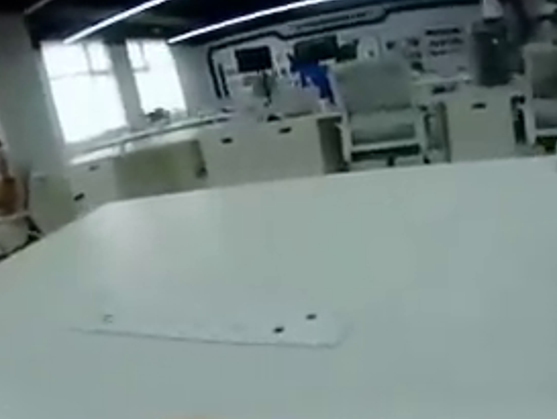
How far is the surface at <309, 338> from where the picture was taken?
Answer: 0.3m.
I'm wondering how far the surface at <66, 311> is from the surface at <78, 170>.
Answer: 3.1m.
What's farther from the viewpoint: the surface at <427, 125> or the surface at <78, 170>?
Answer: The surface at <78, 170>.
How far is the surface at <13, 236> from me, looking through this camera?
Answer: 1.9m.
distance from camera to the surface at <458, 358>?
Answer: 0.3m.
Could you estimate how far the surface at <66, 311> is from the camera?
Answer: 0.5m.
